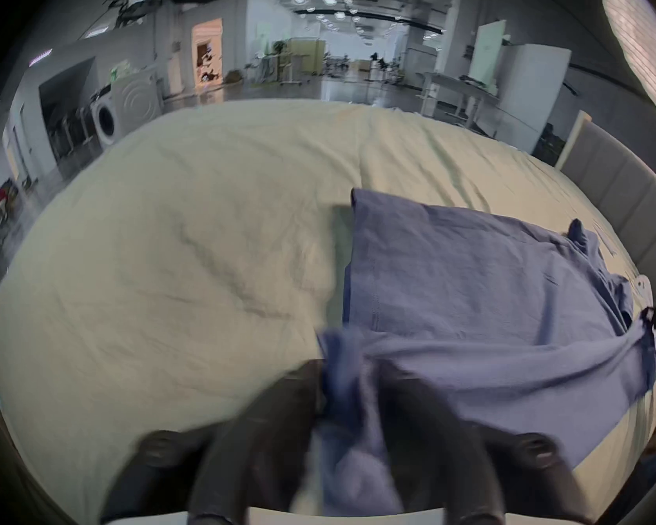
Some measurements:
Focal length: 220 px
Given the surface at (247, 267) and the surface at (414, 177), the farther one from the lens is the surface at (414, 177).
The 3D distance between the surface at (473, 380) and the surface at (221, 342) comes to seventeen centimetres.
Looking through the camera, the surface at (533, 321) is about fifteen centimetres away.
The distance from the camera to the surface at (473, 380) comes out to eleven centimetres.
